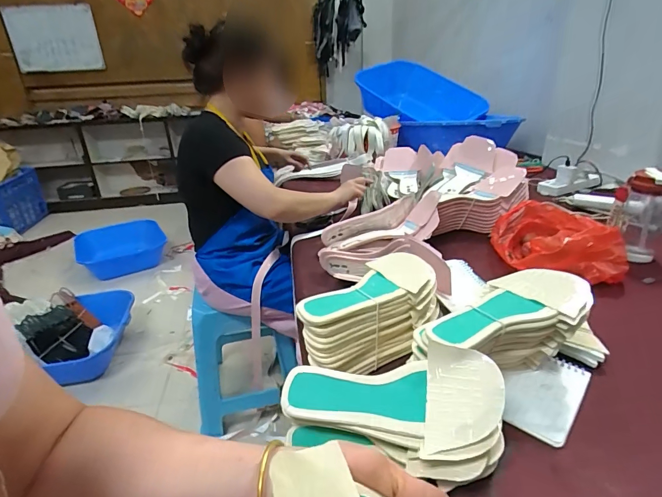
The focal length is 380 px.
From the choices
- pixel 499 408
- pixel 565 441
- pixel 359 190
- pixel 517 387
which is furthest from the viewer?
pixel 359 190

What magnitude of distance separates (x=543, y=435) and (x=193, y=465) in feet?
1.305

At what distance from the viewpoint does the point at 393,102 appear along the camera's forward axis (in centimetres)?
179.5

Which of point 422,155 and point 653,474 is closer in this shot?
point 653,474

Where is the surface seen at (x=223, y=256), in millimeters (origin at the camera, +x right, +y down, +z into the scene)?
(-292, 21, 1019)

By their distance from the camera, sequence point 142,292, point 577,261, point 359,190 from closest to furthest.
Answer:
point 577,261
point 359,190
point 142,292

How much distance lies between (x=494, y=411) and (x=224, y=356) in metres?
1.333

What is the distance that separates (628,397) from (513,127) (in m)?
1.395

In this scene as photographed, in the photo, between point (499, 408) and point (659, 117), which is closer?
point (499, 408)

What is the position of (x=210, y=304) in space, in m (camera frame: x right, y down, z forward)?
(-0.351, 0.161, 1.094)

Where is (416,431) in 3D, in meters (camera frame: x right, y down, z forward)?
(0.085, 0.183, 0.386)

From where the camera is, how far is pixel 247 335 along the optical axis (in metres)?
1.492

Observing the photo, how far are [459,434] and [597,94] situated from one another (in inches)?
54.22

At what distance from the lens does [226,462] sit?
24.3 cm

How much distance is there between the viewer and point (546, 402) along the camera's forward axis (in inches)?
19.43

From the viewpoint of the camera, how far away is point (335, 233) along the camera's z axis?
2.888 feet

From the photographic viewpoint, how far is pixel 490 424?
0.376 metres

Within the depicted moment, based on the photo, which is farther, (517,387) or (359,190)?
(359,190)

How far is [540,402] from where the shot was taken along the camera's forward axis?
1.623ft

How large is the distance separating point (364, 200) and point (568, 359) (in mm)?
631

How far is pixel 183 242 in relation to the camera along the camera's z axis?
8.326 ft

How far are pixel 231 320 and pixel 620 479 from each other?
0.945 metres

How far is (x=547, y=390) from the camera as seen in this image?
51.1 cm
